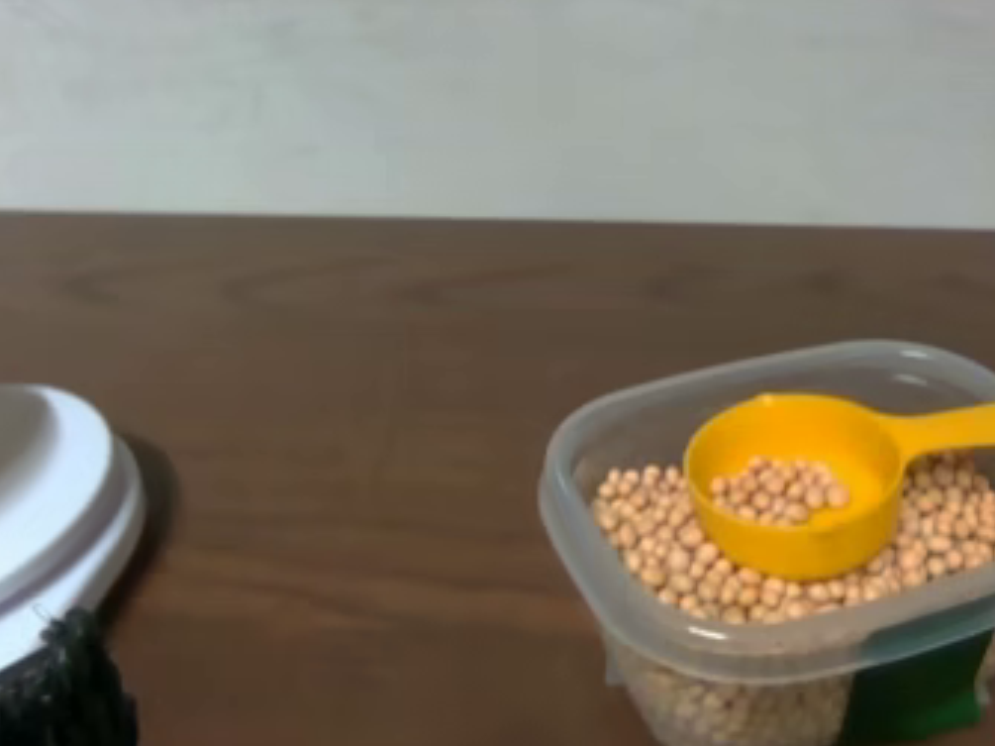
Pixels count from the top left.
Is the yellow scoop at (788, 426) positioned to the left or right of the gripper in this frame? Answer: right
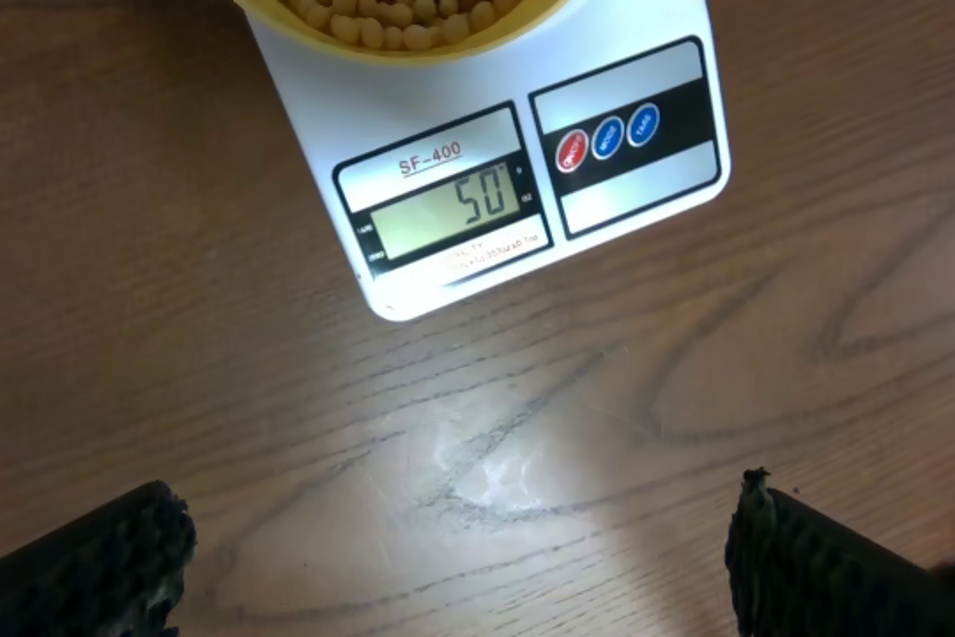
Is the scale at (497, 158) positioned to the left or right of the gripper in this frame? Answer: right
